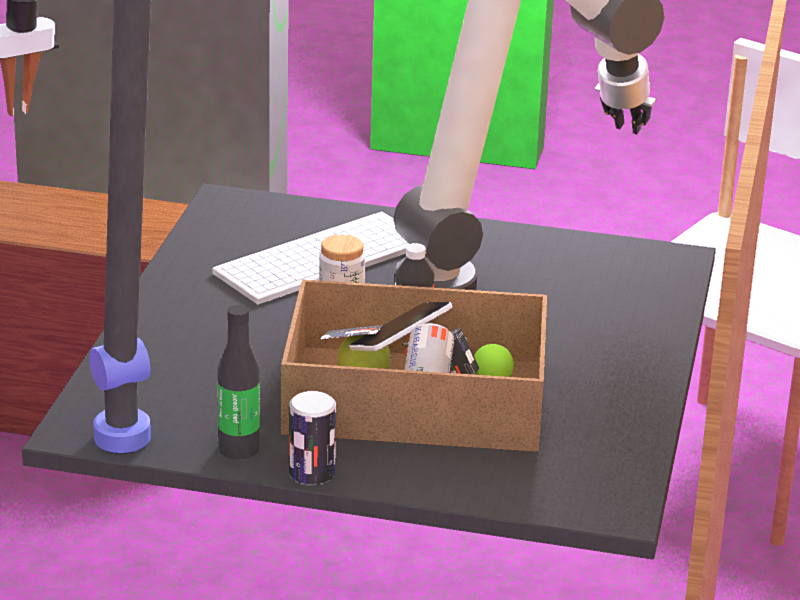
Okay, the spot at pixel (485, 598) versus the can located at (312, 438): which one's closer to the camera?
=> the can located at (312, 438)
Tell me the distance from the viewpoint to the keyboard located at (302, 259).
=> 375 cm
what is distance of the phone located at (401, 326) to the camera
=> 336 cm
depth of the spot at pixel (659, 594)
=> 431 cm
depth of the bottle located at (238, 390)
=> 319 cm
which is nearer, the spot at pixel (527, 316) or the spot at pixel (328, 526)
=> the spot at pixel (527, 316)
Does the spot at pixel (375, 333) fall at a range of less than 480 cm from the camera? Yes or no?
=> yes
